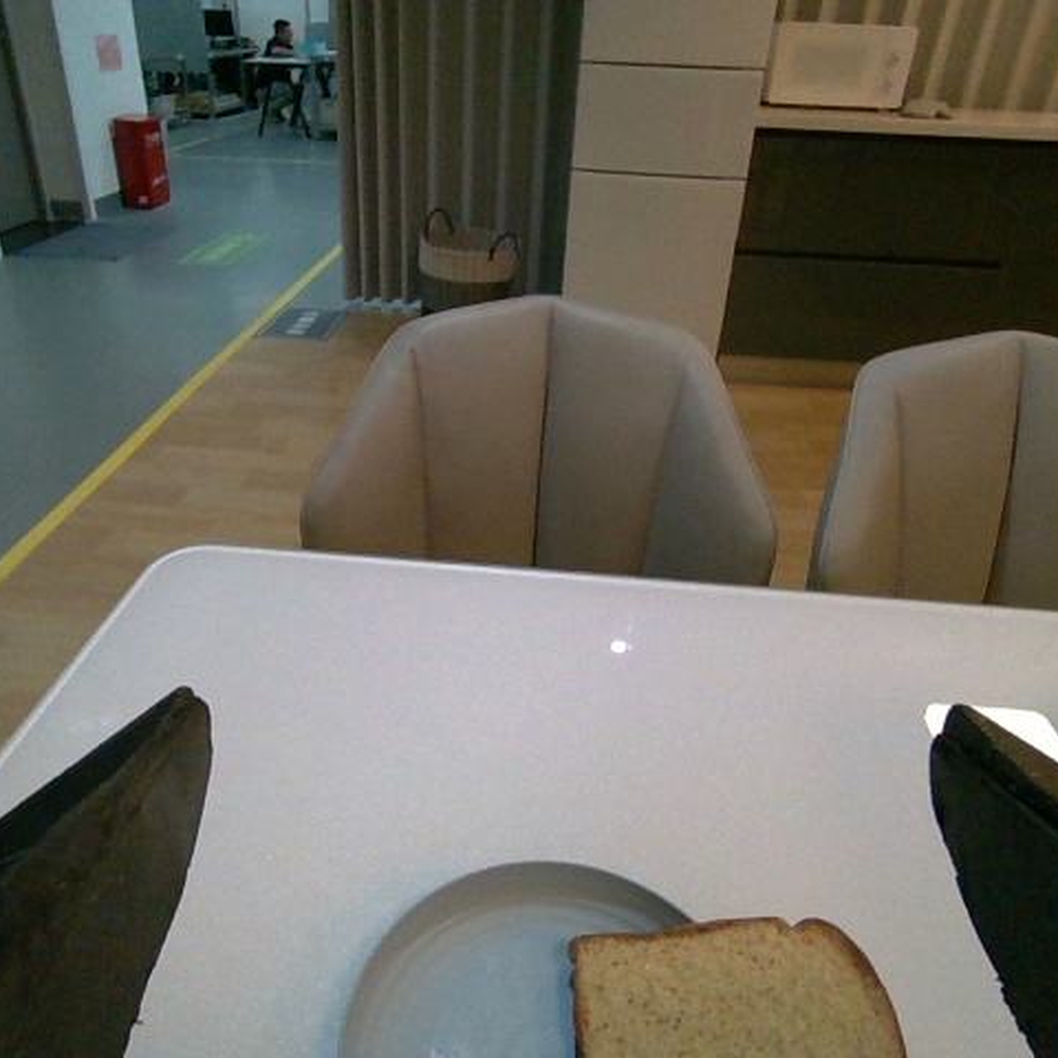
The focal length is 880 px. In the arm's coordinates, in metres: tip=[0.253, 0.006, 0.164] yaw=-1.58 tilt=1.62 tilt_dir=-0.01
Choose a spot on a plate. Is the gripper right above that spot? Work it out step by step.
Plate: at (455, 970)
Spot straight below the gripper: below the picture
Error right in the picture: about -0.014 m
Error up in the picture: about 0.218 m
Picture right, in the arm's axes = (cos(yaw), sin(yaw)) = (cos(-1.58), sin(-1.58)) = (-0.009, -1.000)
Picture up, in the arm's axes = (-sin(yaw), cos(yaw)) = (1.000, -0.009)
Move = error right * picture right + error up * picture up = -0.014 * (-0.009, -1.000) + 0.218 * (1.000, -0.009) = (0.218, 0.012) m
Goal = tip + move = (0.253, 0.006) + (0.218, 0.012) = (0.471, 0.018) m
Distance to move = sqrt(0.218^2 + 0.012^2) = 0.218 m
Lined up (within 0.02 m)? 0.218 >= 0.02, so no
